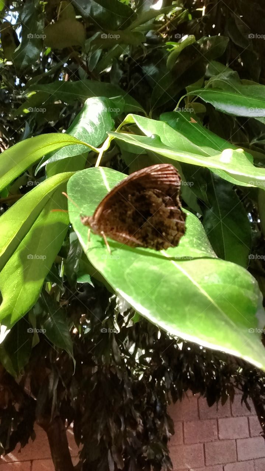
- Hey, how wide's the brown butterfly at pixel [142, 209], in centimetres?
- about 4.1 cm
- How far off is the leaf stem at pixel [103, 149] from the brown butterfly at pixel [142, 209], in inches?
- about 2.1 in
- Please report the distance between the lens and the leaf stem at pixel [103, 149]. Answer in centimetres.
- about 22.7 cm
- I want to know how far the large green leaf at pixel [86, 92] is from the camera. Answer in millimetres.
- about 300 mm
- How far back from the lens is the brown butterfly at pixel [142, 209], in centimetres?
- about 19.1 cm
